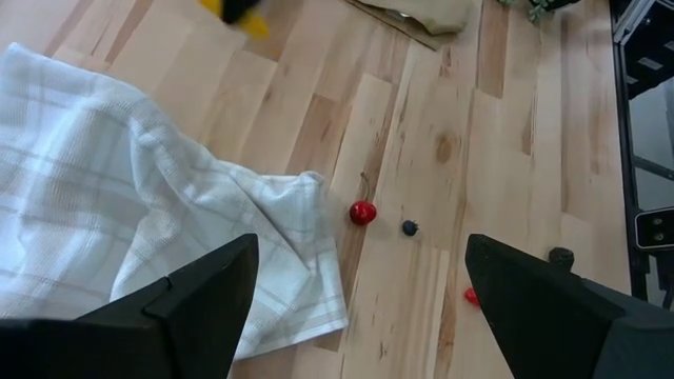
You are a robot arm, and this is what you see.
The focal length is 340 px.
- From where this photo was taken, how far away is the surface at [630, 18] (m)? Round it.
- 0.52 meters
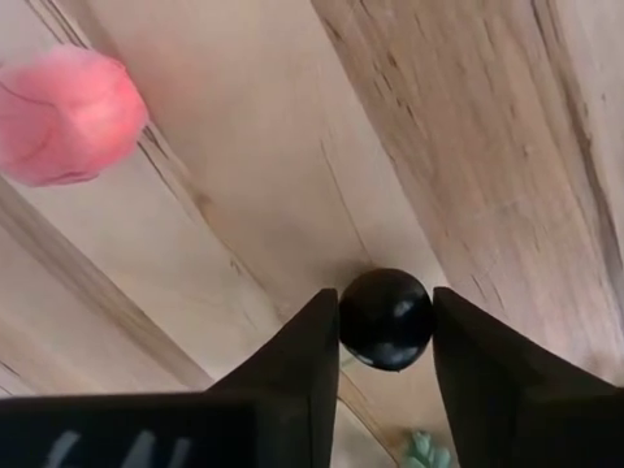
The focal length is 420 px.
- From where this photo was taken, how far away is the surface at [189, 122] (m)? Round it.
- 0.10 meters
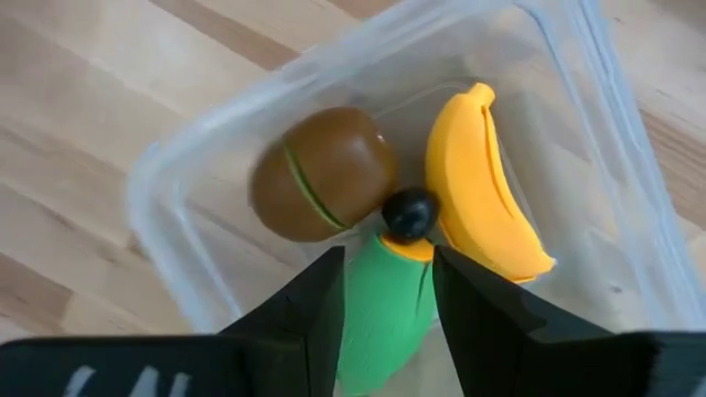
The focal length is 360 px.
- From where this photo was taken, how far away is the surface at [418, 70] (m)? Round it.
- 0.18 meters
